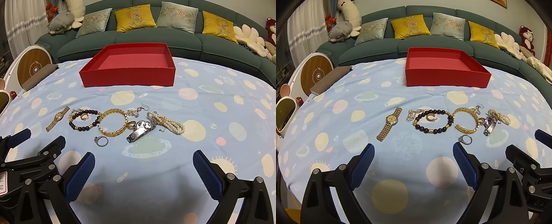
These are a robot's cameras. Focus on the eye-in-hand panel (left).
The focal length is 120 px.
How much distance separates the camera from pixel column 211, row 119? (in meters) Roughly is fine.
roughly 0.20 meters

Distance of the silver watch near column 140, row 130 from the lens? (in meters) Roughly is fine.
roughly 0.19 meters

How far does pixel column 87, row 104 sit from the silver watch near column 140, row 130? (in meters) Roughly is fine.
roughly 0.15 meters

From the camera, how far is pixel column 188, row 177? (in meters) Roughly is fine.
roughly 0.14 meters

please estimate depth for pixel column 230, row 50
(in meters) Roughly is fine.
roughly 0.69 meters

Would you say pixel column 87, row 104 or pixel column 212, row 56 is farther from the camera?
pixel column 212, row 56

